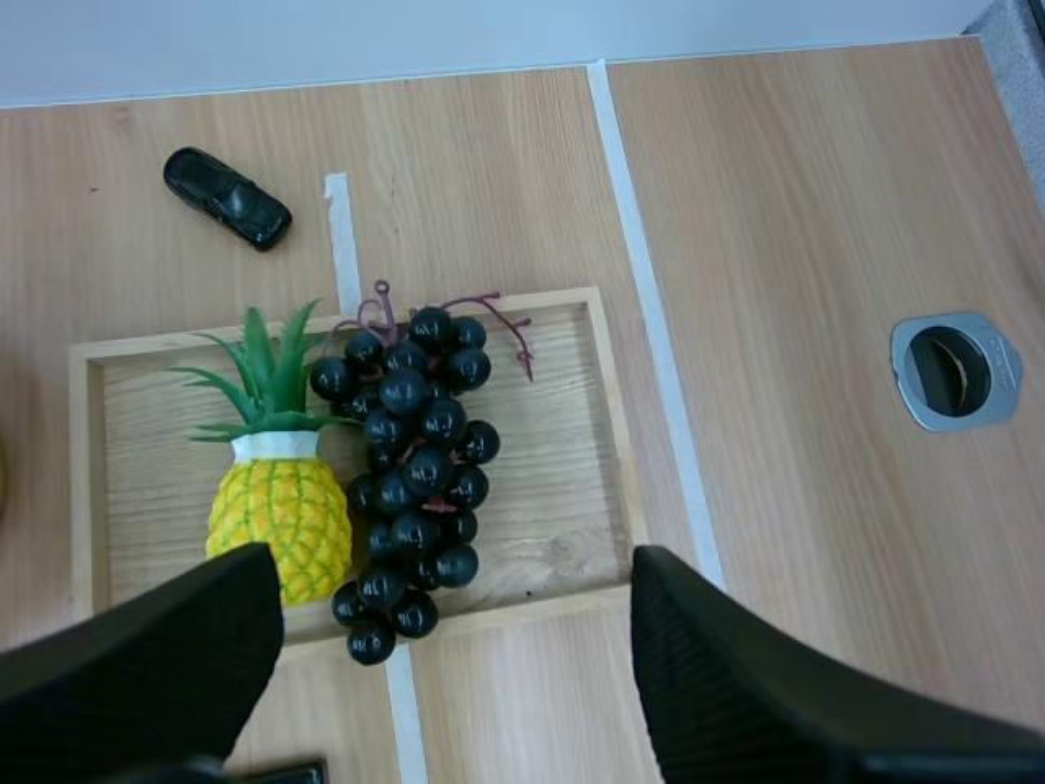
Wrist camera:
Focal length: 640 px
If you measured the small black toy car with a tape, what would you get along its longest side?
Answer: 7.0 centimetres
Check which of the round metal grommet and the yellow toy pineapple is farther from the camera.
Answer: the round metal grommet
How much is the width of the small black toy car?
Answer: 2.6 centimetres
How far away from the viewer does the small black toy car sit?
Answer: 32.7 centimetres
